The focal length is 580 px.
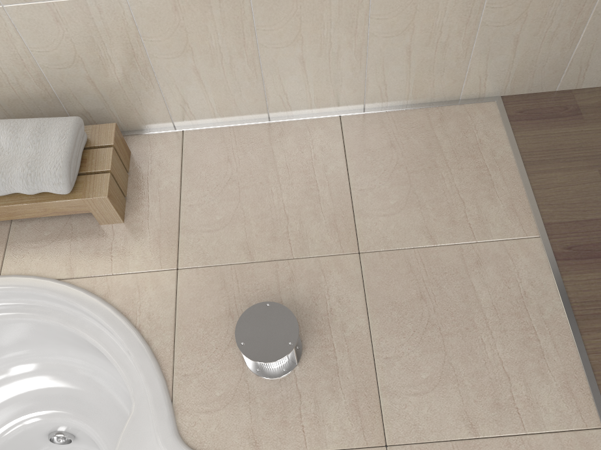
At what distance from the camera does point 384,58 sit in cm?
165

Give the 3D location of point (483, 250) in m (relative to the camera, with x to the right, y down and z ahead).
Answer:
(0.49, 0.07, 1.56)

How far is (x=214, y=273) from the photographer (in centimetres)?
157

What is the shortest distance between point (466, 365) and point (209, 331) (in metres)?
0.64

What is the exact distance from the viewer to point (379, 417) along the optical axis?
1.35m

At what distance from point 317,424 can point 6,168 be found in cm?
103

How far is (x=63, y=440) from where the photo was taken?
1.88 m

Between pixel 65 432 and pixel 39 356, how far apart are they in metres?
0.27

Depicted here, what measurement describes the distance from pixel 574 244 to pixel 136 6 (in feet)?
4.24

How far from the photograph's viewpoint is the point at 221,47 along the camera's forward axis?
157 cm

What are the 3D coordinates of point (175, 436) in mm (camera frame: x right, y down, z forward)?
(-289, 491, 1339)

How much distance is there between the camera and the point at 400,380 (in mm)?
1393

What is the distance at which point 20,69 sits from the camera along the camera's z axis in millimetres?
1587

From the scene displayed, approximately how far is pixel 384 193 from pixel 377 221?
0.33 feet

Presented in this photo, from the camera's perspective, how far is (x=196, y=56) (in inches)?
62.7

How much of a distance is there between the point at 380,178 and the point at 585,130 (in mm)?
639

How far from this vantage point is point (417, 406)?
1359 mm

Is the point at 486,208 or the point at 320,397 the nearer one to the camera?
the point at 320,397

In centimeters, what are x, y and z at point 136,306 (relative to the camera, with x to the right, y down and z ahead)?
(-43, 22, 153)

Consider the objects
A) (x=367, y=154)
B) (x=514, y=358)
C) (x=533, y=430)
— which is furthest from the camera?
(x=367, y=154)

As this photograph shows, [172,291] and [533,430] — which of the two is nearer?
[533,430]

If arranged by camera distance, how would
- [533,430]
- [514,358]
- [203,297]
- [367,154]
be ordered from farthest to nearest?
[367,154], [203,297], [514,358], [533,430]

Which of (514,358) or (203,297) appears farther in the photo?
(203,297)
